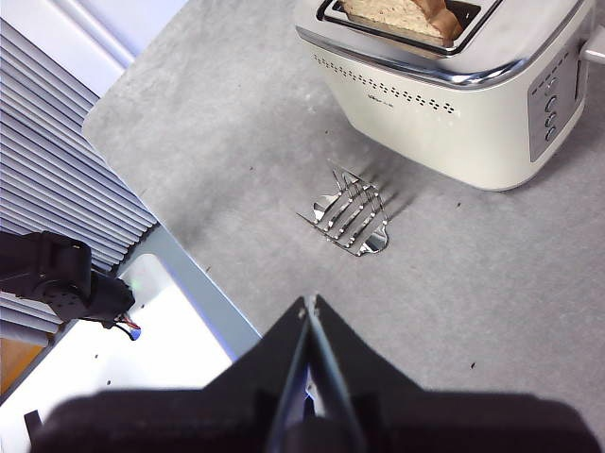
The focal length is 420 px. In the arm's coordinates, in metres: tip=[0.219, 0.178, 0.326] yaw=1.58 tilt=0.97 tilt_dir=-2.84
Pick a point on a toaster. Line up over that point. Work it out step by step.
Toaster: pixel (479, 106)
Spot straight below the gripper: (444, 433)
Error right in the picture ≈ 0.075 m
Error up in the picture ≈ 0.202 m
Picture right, in the arm's axes = (cos(yaw), sin(yaw)) = (cos(1.58), sin(1.58)) = (-0.009, 1.000)
Picture up, in the arm's axes = (-sin(yaw), cos(yaw)) = (-1.000, -0.009)
Move = error right · picture right + error up · picture up = 0.075 · (-0.009, 1.000) + 0.202 · (-1.000, -0.009) = (-0.203, 0.073) m
Goal = tip + move = (0.219, 0.178) + (-0.203, 0.073) = (0.016, 0.251) m
Distance to move = √((-0.203)² + 0.073²) = 0.216 m
Lined up before the move (within 0.02 m)? 0.216 ≥ 0.02, so no
